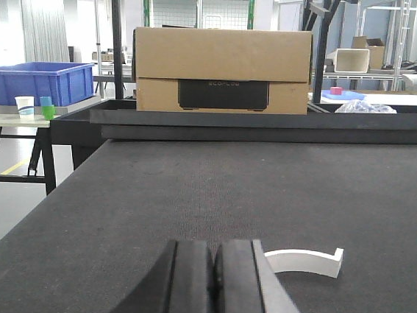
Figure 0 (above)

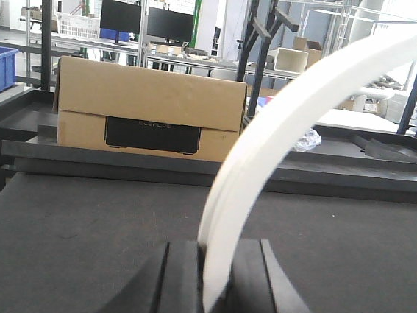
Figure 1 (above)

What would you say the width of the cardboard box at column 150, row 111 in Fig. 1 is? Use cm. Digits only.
21.0

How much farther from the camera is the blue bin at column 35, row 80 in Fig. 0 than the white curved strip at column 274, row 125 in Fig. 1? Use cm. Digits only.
134.8

